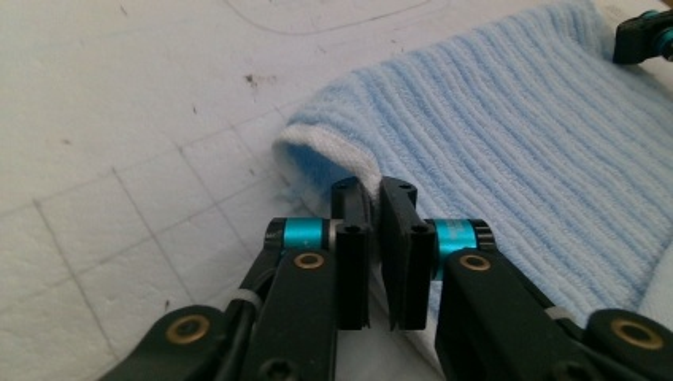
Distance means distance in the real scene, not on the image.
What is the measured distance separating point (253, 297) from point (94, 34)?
0.405 ft

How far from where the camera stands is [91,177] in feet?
0.326

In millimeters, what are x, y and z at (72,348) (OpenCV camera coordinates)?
(-60, 36, 78)

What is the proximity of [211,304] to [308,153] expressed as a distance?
0.049 metres

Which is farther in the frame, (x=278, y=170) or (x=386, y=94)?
(x=386, y=94)

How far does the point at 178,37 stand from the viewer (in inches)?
5.43

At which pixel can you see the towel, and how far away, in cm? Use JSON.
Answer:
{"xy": [516, 135], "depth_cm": 16.3}

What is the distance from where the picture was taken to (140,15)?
13.8 centimetres

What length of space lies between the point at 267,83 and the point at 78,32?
0.069m

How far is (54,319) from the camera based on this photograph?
8.0 cm

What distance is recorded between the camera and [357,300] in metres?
0.076

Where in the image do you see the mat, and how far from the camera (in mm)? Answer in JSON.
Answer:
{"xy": [119, 103], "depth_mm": 114}

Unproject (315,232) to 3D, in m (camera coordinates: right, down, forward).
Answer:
(-0.005, 0.010, 0.079)

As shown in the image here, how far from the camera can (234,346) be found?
0.178 ft

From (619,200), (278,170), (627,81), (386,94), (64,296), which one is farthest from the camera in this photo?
(627,81)

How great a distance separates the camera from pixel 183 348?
0.051m

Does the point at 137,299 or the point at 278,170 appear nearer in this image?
the point at 137,299

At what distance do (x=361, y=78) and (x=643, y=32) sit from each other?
204 millimetres

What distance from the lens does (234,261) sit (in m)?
0.099
